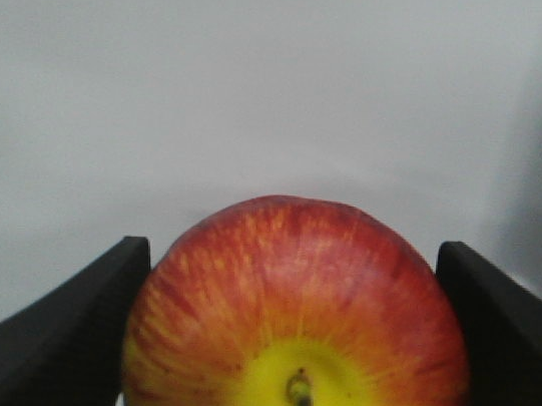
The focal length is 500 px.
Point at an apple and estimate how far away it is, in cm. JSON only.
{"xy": [290, 302], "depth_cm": 9.0}
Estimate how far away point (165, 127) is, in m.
0.160
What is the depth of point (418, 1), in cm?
14.8
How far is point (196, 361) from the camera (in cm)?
8.8
